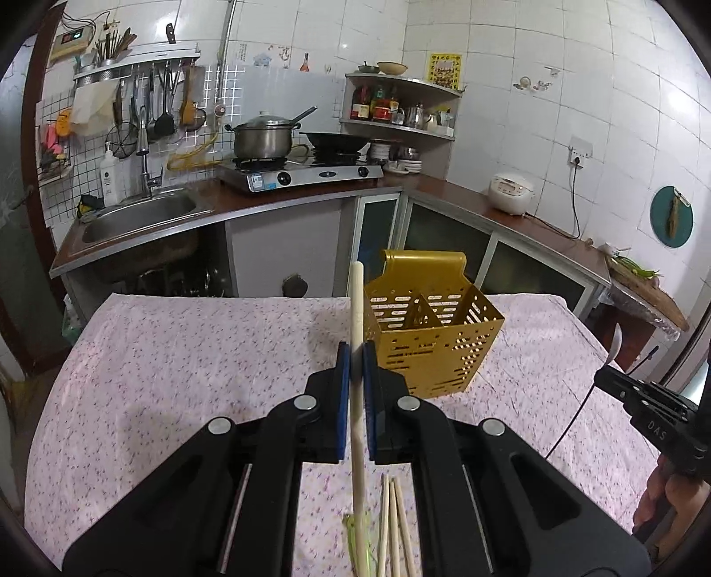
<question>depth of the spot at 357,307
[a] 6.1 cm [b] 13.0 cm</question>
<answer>b</answer>
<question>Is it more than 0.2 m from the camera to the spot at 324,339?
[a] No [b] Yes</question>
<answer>b</answer>
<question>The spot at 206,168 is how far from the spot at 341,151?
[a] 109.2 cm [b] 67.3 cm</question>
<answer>b</answer>
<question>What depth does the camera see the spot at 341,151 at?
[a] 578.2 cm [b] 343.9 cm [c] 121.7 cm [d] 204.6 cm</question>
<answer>c</answer>
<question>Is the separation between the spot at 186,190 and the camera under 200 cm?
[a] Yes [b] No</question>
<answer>a</answer>
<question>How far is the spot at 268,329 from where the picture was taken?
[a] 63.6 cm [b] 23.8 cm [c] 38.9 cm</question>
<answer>c</answer>
